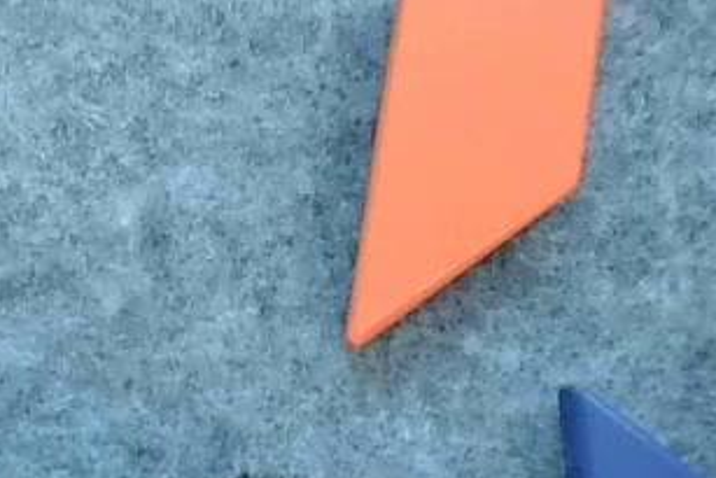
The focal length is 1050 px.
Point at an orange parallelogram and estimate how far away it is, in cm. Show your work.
Location: (497, 19)
Edges: (389, 65), (592, 96)
Apparent size = √((592 − 389)² + (96 − 65)²) = 205 px
True size ≈ 2.4 cm
Distance = focal length × true size ÷ apparent size = 1050 × 2.4 ÷ 205 = 12.3 cm
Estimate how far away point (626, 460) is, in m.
0.12
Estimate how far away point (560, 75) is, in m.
0.12
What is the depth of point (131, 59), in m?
0.14
